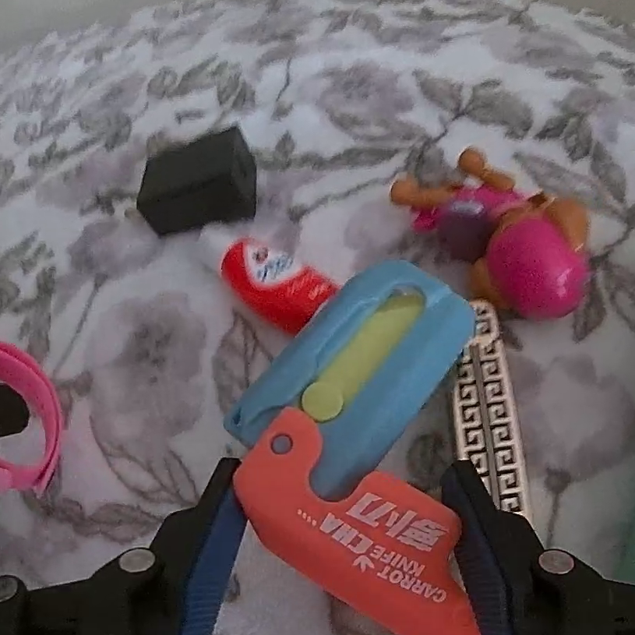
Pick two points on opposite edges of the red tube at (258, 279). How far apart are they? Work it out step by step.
True span ≈ 2.3 cm
Endpoints: (244, 302), (276, 251)
Span in pixels = sqrt((276 - 244)^2 + (302 - 251)^2) = 60 px
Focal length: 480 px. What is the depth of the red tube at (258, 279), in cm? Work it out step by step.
Depth = focal length * true span / span in pixels = 480 * 2.3 / 60 = 18.4 cm
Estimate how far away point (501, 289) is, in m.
0.16
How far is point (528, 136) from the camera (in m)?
0.22
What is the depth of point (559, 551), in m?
0.08
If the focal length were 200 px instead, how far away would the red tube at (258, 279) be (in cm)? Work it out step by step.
Depth = focal length * true span / span in pixels = 200 * 2.3 / 60 = 7.7 cm
